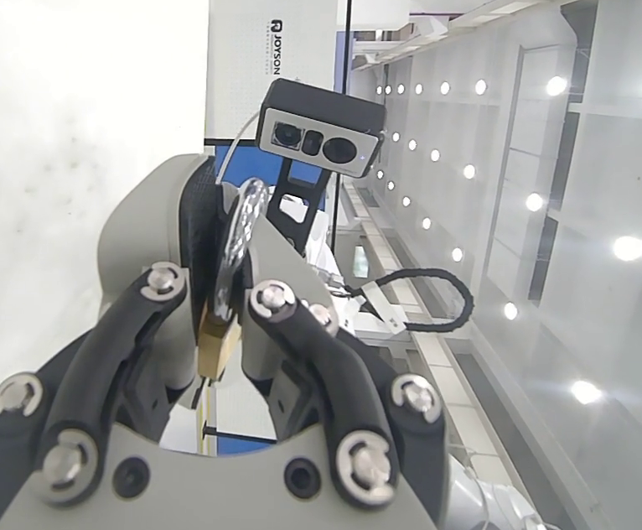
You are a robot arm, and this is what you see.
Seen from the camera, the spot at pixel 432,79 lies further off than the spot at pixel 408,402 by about 20.0 ft.
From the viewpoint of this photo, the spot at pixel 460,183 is 19.5 ft away.
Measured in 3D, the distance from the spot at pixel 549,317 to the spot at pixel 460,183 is 6.6 ft.
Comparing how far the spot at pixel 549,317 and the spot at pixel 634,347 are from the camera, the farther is the spot at pixel 549,317.
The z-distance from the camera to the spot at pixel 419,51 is 20.3 ft.
